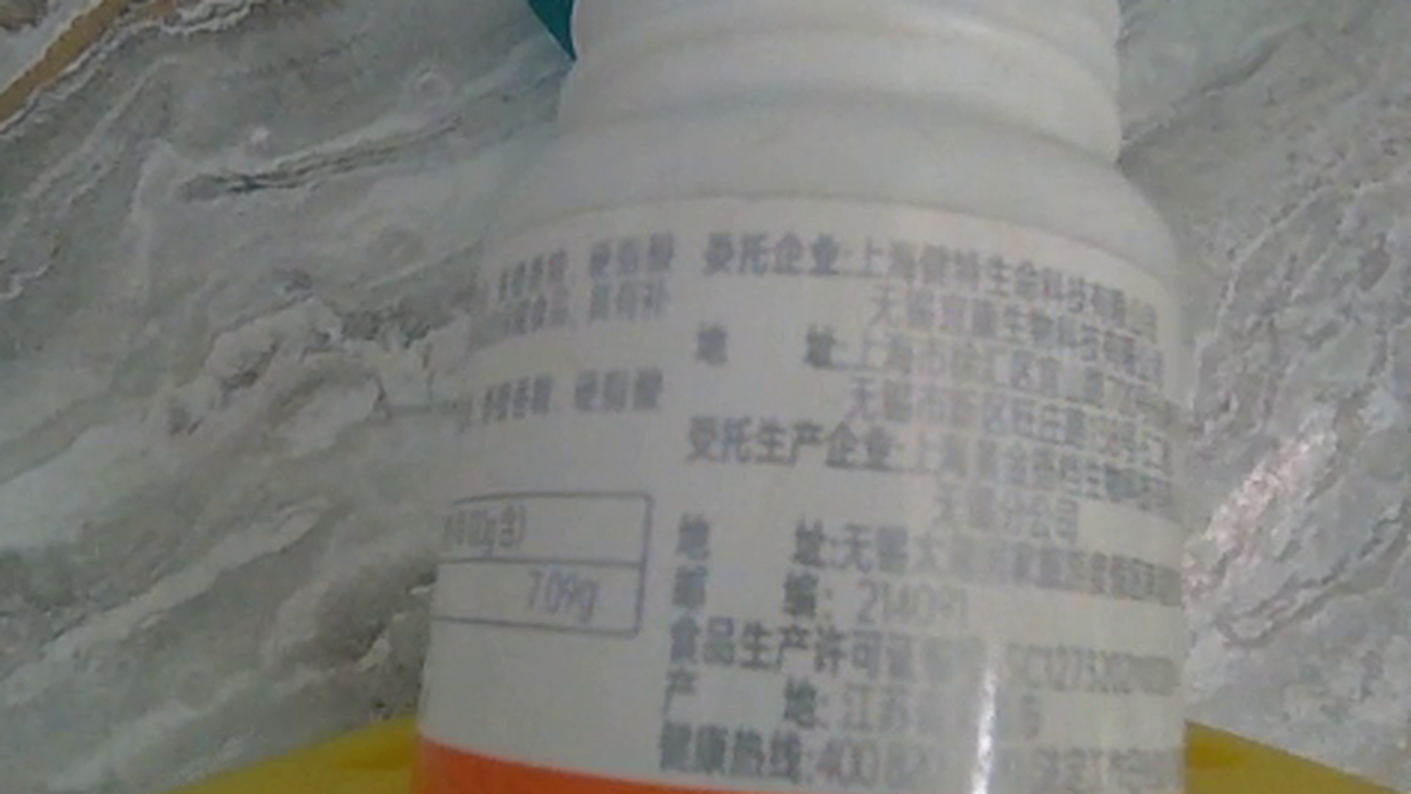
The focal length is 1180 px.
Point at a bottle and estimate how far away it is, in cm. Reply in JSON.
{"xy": [803, 691], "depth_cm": 5.3}
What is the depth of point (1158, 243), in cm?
6.8
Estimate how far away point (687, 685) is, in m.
0.053
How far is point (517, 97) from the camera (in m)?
0.119
